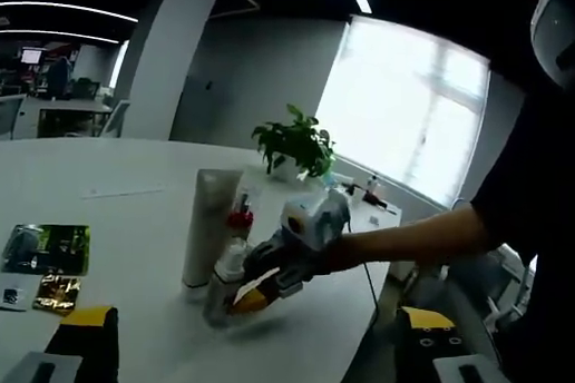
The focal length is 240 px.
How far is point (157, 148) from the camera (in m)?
0.980
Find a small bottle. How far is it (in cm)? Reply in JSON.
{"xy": [223, 278], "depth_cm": 24.7}
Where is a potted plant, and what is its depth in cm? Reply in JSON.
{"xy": [293, 150], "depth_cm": 102.8}
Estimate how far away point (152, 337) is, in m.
0.223
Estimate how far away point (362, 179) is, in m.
2.256
